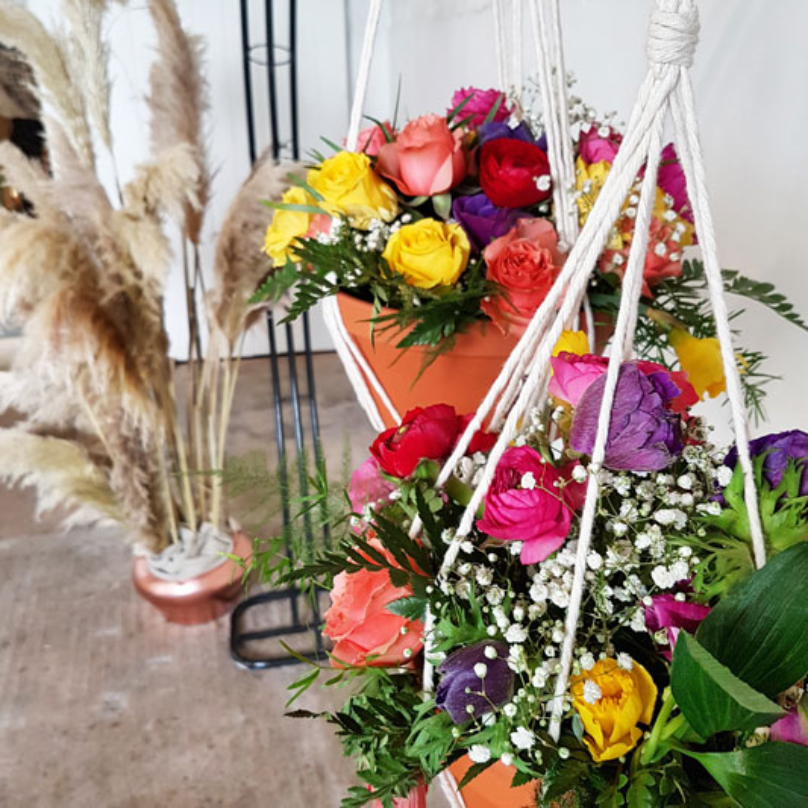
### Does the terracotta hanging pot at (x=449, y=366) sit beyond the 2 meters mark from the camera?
No

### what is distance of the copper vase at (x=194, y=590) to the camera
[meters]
Roughly 2.041 meters

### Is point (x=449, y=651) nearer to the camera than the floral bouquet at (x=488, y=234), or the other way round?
Point (x=449, y=651)

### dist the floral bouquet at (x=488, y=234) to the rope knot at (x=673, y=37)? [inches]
Roughly 11.5 inches

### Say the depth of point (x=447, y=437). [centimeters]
Roughly 79.6 centimeters

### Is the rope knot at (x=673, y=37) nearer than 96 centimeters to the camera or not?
Yes

